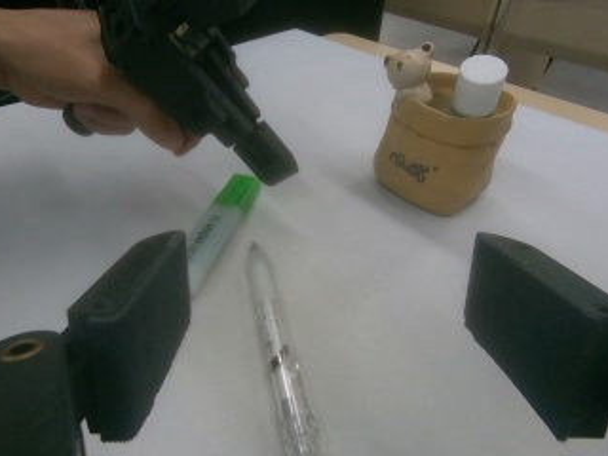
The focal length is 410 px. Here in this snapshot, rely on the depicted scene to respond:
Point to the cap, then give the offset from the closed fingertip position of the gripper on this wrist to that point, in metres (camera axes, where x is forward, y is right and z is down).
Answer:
(238, 192), offset (0.187, -0.053, -0.032)

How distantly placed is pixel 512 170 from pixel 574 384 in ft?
1.017

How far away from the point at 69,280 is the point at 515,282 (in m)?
0.251

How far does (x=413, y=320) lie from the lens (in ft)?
0.762

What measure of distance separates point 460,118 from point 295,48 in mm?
380

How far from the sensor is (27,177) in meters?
0.333

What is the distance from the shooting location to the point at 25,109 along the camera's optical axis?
0.424 metres

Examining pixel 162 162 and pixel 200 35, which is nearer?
pixel 200 35

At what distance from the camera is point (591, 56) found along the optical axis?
1.407 metres

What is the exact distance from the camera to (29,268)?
25.7 cm

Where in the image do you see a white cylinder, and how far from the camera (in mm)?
(479,84), 234 mm

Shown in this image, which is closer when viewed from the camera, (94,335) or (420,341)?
(94,335)

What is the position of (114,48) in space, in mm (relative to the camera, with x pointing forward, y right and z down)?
(203, -95, -90)

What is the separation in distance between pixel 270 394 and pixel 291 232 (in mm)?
117

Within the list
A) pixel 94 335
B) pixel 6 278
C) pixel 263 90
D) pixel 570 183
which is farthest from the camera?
pixel 263 90

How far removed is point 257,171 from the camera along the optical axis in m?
0.269

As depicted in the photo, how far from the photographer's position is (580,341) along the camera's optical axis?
0.236 feet

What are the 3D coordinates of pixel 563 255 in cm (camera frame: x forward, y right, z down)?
(27.1, 16.7, 1.8)

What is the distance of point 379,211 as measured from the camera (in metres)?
0.305
